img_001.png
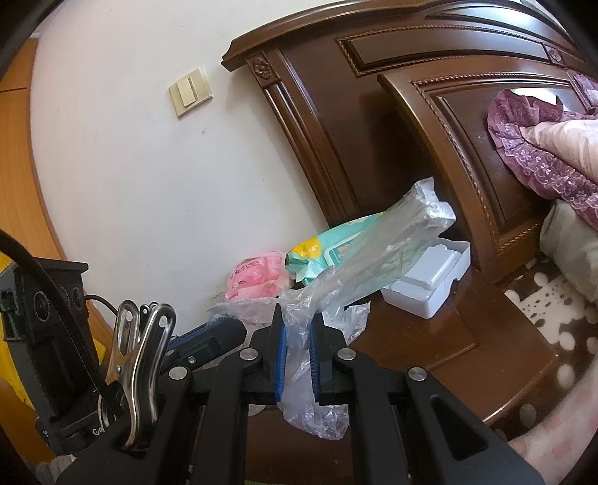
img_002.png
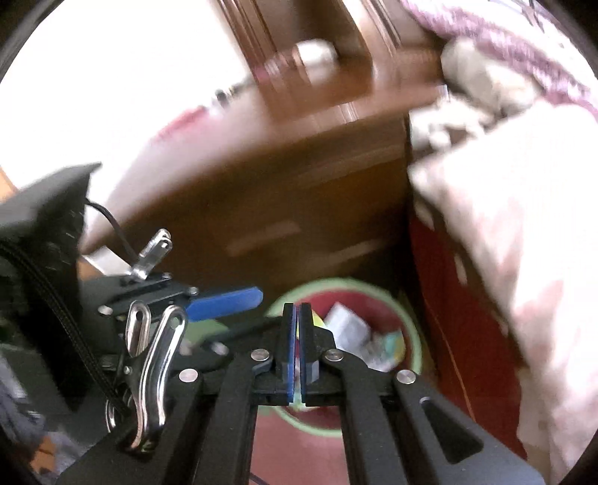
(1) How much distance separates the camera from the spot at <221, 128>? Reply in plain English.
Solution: Its depth is about 20.1cm.
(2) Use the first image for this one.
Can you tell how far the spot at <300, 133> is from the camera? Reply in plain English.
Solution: The spot at <300, 133> sits about 35.4cm away.
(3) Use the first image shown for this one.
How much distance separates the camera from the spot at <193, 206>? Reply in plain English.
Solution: Estimated at 45.5cm.
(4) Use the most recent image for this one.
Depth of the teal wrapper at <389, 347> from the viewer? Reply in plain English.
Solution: The teal wrapper at <389, 347> sits about 30.3cm away.
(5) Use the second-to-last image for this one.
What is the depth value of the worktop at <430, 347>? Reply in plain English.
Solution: Its depth is about 17.8cm.
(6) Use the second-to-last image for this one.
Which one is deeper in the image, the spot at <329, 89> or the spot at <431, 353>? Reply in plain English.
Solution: The farther one is the spot at <329, 89>.
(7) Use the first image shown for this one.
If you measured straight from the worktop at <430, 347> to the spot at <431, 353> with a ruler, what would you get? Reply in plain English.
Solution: Somewhere around 0.8cm.
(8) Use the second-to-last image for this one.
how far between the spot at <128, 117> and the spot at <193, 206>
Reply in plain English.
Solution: Estimated: 30.1cm.
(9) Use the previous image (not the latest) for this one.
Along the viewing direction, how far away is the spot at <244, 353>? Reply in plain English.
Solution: Close to 7.8cm.
